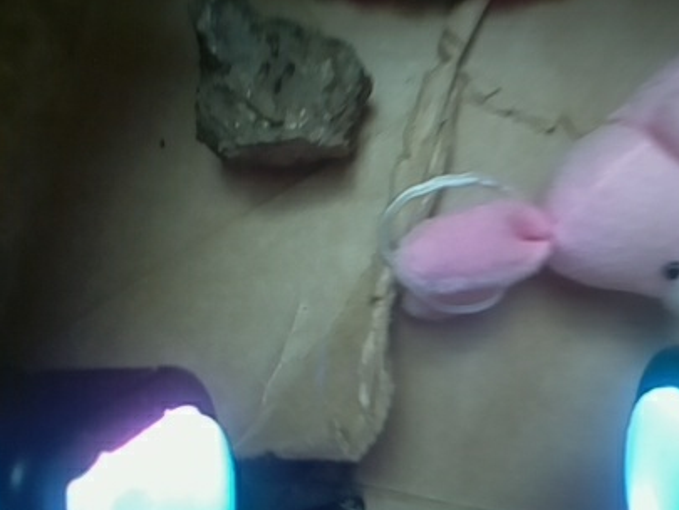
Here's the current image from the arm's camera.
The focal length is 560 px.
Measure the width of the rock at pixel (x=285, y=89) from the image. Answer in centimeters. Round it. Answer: About 3 centimeters across.
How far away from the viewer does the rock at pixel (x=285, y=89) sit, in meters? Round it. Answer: The depth is 0.11 meters.
